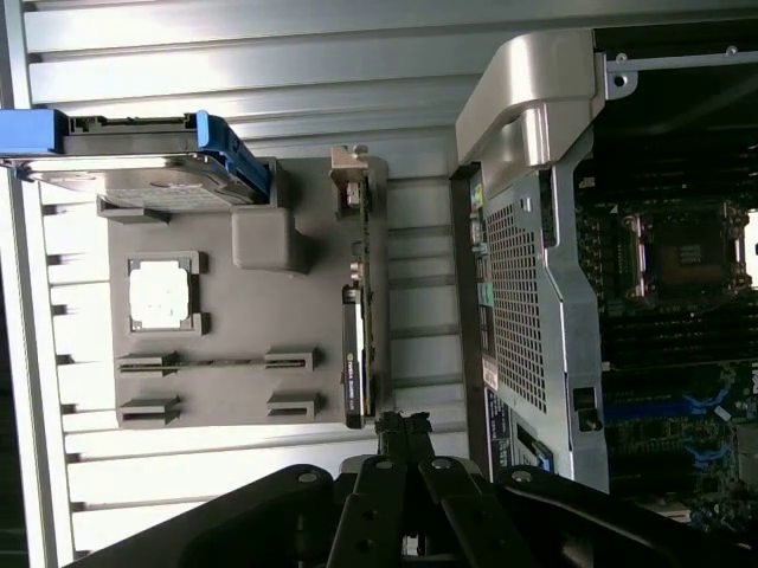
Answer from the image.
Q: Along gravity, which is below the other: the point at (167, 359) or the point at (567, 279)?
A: the point at (167, 359)
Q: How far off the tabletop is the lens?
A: approx. 363 mm
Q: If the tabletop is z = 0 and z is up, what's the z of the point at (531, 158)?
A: approx. 145 mm
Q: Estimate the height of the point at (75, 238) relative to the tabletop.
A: approx. 0 mm
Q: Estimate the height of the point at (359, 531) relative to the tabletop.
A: approx. 286 mm
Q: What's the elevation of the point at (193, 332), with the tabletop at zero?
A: approx. 17 mm
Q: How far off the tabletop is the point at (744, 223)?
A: approx. 0 mm
